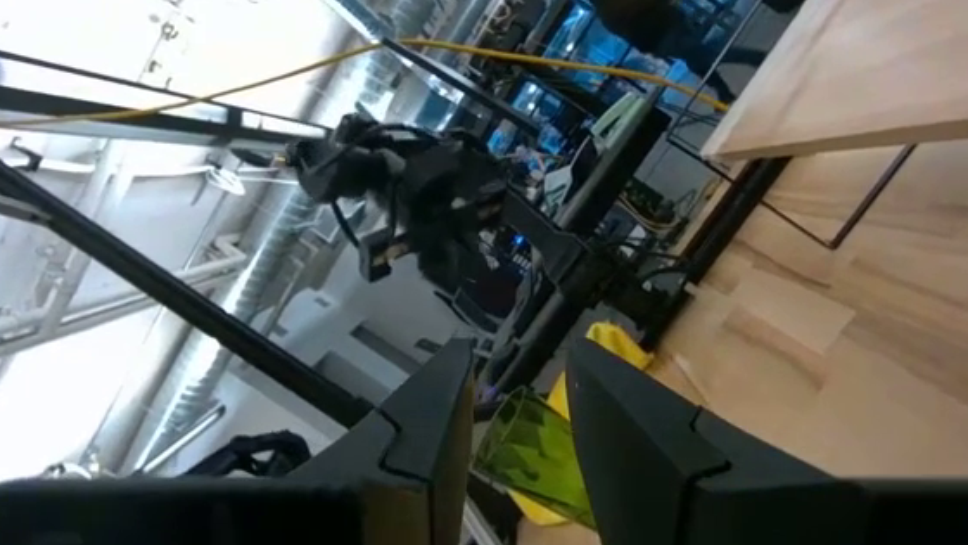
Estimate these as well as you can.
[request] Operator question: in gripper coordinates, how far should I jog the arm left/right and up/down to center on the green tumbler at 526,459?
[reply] Right 3.3cm and down 27.4cm.
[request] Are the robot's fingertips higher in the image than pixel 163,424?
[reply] Yes.
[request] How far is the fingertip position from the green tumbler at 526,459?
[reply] 40.9cm.
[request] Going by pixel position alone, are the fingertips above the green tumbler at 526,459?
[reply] Yes.
